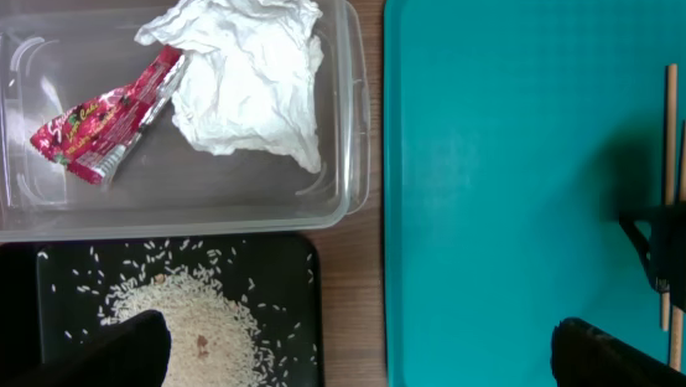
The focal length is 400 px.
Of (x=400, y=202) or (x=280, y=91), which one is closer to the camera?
(x=280, y=91)

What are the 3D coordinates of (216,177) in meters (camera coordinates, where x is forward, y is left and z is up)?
(0.366, 0.113, 0.014)

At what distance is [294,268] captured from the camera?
1.200 feet

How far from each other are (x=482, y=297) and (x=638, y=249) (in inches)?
5.33

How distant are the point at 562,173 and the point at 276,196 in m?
0.260

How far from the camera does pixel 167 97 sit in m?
0.340

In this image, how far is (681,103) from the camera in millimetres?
349

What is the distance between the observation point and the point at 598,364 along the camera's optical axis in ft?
0.249

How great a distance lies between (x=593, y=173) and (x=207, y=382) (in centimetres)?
39.9

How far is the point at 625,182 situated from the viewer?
0.353 meters

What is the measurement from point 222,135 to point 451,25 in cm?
22.3

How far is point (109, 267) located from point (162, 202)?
2.96 inches

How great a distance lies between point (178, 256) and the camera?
369 mm

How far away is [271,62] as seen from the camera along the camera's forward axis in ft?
1.028

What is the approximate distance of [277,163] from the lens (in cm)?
36.2

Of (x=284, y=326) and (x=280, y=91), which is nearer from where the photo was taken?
(x=280, y=91)

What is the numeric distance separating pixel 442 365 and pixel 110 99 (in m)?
0.361

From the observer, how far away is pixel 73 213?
1.219 ft

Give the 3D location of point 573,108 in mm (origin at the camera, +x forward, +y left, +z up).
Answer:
(353, -210, 77)

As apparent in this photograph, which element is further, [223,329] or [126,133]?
[223,329]

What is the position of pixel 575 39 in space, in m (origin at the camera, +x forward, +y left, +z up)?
(0.351, -0.211, 0.140)
